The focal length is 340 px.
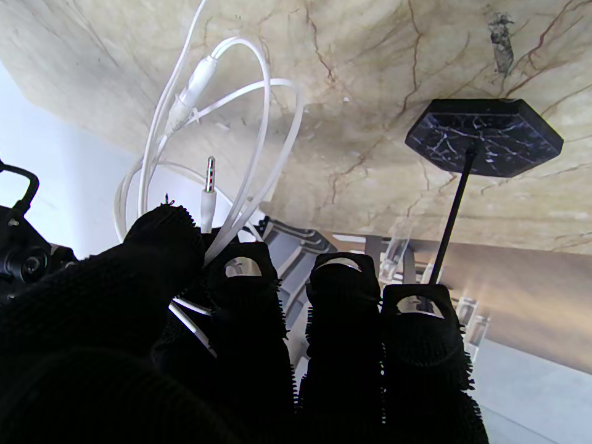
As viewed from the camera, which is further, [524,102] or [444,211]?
[444,211]

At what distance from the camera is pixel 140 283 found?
0.065 m

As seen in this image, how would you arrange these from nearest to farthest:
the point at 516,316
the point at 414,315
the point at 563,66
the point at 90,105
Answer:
the point at 414,315 < the point at 563,66 < the point at 516,316 < the point at 90,105

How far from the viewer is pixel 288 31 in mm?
226

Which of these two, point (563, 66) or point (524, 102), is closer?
point (563, 66)

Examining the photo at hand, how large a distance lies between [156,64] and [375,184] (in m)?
0.282

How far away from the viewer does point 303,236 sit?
990mm

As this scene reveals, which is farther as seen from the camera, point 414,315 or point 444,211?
point 444,211

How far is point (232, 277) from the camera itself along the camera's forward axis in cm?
9.4

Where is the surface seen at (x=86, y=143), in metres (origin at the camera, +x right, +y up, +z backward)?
(-0.815, 0.302, -1.251)

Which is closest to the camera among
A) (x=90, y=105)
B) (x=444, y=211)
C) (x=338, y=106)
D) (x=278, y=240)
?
(x=338, y=106)

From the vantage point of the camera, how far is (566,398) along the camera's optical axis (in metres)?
0.407

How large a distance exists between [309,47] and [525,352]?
1.521 ft

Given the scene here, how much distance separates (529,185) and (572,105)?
11.8cm

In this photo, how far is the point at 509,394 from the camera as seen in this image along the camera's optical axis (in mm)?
448

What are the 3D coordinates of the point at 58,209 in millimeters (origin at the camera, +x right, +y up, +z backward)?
(-970, 52, -1299)

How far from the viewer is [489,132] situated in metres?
0.232

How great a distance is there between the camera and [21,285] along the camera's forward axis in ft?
0.513

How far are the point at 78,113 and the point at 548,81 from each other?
69.8cm

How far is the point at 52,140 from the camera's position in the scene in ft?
3.909

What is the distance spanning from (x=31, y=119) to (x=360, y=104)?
1.368m

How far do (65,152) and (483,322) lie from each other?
142.1cm

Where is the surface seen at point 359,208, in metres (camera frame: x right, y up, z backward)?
(0.102, 0.021, -0.567)
